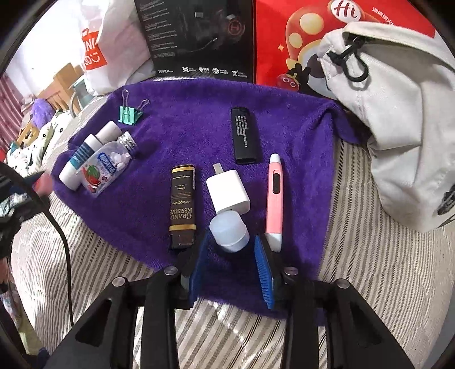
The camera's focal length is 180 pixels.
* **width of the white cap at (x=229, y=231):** 0.9 in
